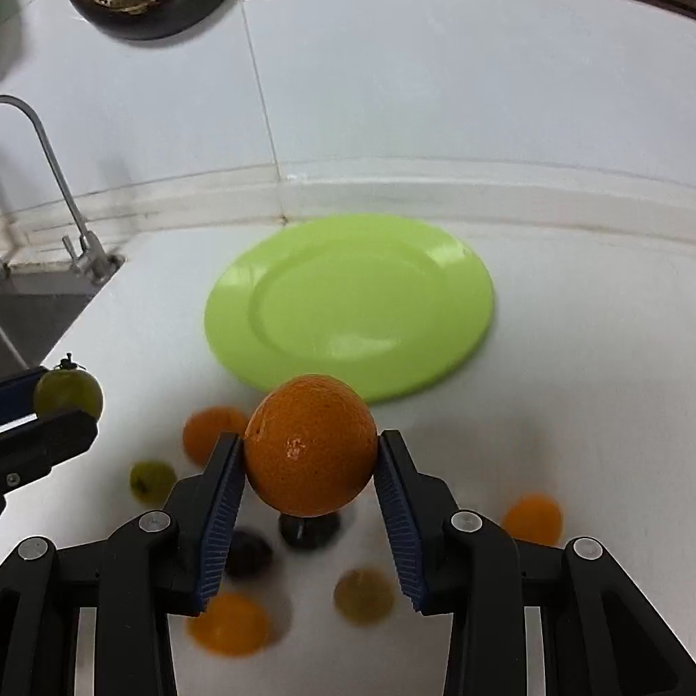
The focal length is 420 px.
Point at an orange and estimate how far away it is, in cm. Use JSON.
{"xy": [312, 446], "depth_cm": 10.4}
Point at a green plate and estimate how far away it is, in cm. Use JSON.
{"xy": [380, 304], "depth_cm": 31.7}
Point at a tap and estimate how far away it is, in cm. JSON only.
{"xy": [91, 261], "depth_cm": 44.6}
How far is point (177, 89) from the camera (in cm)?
38.7
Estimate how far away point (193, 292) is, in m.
0.384
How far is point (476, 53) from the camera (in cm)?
29.5
